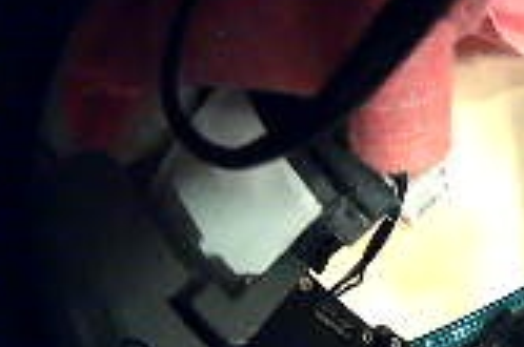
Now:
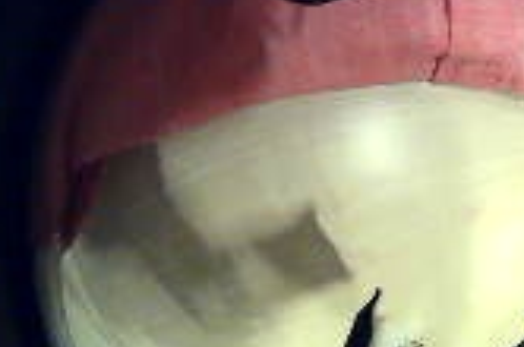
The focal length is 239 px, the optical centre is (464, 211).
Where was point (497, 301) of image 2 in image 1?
[461, 242]
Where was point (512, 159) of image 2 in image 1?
[453, 147]
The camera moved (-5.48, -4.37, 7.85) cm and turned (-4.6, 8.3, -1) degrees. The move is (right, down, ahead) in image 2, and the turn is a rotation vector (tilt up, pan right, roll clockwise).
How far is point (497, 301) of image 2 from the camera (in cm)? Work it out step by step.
Match in image 1: (461, 242)
Lens distortion: small
Without the rotation = (461, 242) rotated by (4.6, -8.3, 1) degrees = (426, 223)
Disparity in y = 223 - 301 = -78 px
Pixels from centre = 223 - 211 = 12 px
Depth = (focal length * move down - pixels from centre * move ahead) / disparity = (239 * (-4.37) - 12 * 7.85) / (-78) = (-1044.43 - 94.2) / (-78) = -1138.63 / (-78) = 14.6 cm
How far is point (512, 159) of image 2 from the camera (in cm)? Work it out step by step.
Match in image 1: (453, 147)
Lens distortion: small
Without the rotation = (453, 147) rotated by (4.6, -8.3, 1) degrees = (418, 124)
Disparity in x = 418 - 512 = -94 px
Pixels from centre = 418 - 464 = -46 px
Depth = (focal length * move right - pixels from centre * move ahead) / disparity = (239 * (-5.48) - (-46) * 7.85) / (-94) = (-1309.72 - (-361.1)) / (-94) = -948.62 / (-94) = 10.1 cm
